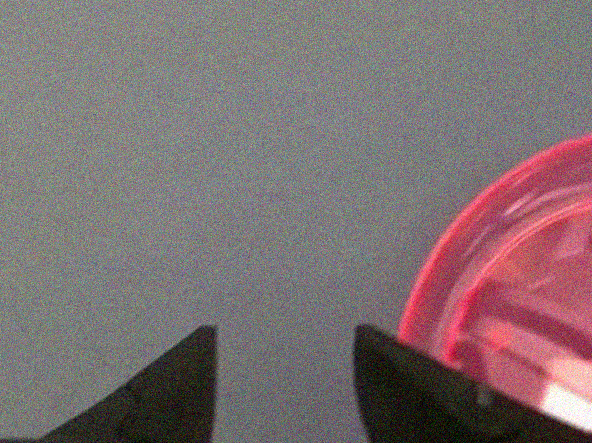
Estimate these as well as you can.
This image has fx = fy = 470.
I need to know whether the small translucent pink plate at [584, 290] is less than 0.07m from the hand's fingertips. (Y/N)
N
